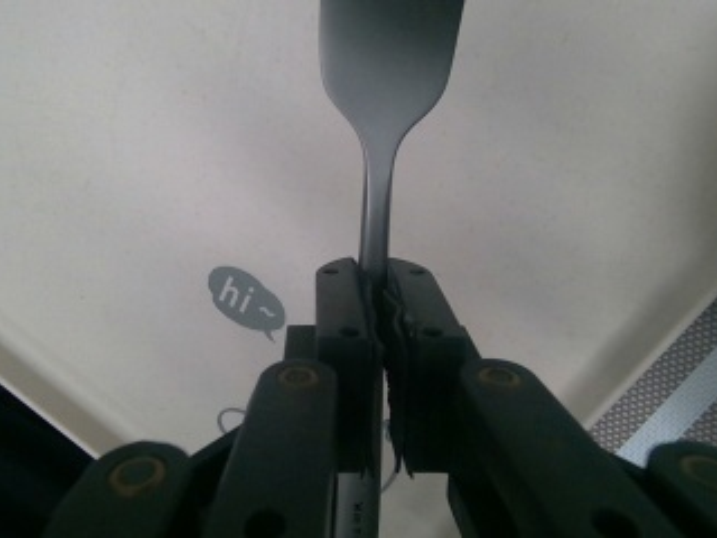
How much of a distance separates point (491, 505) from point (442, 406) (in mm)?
16

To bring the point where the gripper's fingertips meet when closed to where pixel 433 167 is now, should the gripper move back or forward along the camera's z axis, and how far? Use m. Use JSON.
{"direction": "forward", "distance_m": 0.051}

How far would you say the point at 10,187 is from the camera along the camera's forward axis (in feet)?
0.602

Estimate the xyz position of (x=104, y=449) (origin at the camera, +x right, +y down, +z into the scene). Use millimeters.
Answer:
(-100, 71, 185)

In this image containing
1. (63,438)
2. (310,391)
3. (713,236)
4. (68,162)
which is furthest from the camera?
(63,438)

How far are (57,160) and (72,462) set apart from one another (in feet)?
0.520

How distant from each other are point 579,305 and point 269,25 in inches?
5.48

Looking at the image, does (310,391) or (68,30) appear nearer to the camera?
(310,391)

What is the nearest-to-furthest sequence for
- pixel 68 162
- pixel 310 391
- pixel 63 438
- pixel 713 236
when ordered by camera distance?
pixel 310 391
pixel 713 236
pixel 68 162
pixel 63 438

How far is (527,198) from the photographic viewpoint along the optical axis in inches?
6.34

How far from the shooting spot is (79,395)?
0.192 m

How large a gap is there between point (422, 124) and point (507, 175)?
0.106 feet

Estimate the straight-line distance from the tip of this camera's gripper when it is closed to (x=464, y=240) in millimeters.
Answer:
65

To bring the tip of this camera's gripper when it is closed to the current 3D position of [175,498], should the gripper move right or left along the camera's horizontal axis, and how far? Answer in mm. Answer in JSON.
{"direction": "left", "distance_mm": 21}

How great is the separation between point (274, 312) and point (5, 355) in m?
0.115

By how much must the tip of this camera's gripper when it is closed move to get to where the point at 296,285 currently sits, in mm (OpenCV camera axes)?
(-24, 0, 63)

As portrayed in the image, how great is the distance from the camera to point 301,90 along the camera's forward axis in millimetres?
165

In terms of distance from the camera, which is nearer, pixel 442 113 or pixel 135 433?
pixel 442 113

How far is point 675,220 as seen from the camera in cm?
15.6

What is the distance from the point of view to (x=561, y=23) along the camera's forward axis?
152 mm

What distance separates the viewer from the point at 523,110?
15.7 cm

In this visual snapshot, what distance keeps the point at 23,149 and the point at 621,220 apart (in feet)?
0.710

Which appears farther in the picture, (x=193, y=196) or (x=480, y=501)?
(x=193, y=196)

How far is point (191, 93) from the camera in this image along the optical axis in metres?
0.170

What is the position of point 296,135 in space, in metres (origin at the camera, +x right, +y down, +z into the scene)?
(-0.022, -0.046, 0.168)

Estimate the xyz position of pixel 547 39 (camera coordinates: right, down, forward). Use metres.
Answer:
(0.058, -0.071, 0.153)

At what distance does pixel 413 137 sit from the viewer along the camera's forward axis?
16.3 centimetres
